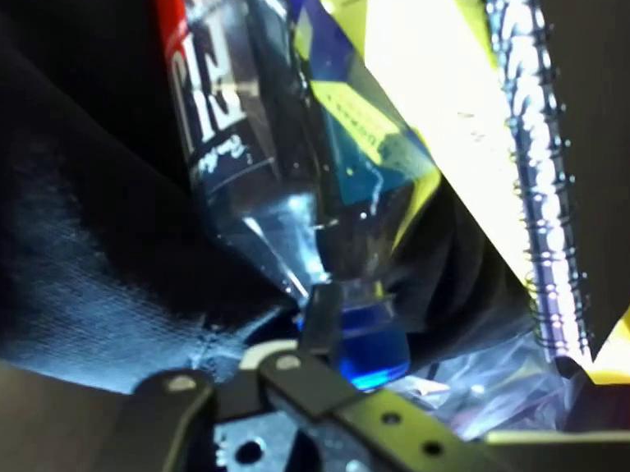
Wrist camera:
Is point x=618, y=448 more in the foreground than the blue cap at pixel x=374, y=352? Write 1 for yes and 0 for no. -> 1
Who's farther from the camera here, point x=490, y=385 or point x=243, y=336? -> Point x=490, y=385
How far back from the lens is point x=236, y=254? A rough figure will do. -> ~18cm
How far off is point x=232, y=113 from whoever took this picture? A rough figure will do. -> ~17cm
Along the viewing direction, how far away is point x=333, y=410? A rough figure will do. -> ~10cm
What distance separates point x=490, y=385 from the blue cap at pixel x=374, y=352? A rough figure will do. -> ~10cm
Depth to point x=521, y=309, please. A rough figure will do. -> ~22cm
